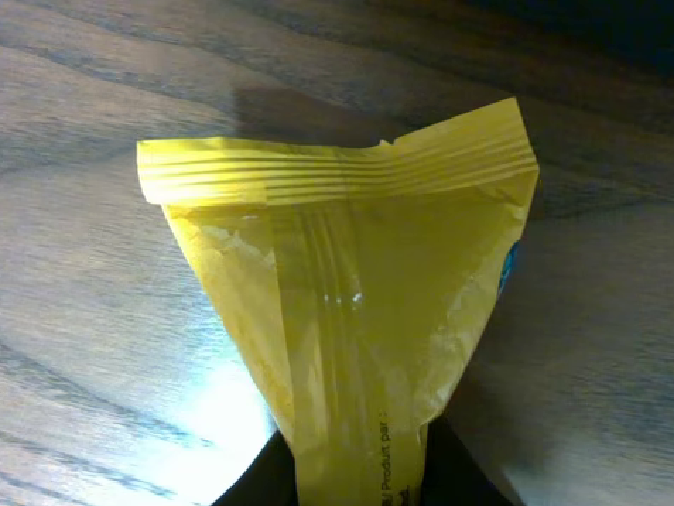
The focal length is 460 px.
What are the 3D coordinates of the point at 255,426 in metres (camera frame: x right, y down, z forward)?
(-0.019, 0.039, 0.105)

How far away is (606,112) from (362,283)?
0.203ft

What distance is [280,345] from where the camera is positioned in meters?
0.075

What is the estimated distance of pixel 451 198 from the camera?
8.5 cm

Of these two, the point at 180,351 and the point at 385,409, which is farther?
the point at 180,351

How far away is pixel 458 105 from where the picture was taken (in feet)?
0.307

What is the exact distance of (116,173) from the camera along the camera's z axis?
0.105 meters

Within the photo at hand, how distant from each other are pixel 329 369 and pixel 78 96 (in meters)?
0.085

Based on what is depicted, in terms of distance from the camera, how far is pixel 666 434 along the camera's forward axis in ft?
0.303

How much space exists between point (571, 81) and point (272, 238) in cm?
6.8

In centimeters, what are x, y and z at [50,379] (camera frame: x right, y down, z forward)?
(-6.8, 3.0, 11.2)

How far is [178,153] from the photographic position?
0.088m

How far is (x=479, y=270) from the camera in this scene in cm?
7.9

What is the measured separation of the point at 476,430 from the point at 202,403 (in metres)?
0.062

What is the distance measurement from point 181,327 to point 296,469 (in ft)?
0.171

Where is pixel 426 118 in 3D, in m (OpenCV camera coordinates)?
(0.019, -0.028, 0.095)

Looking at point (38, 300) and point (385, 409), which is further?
point (38, 300)

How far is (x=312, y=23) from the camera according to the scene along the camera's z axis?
9.7 cm

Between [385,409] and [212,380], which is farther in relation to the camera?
[212,380]

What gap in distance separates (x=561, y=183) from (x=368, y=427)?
0.203ft

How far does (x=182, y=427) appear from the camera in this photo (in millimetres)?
108
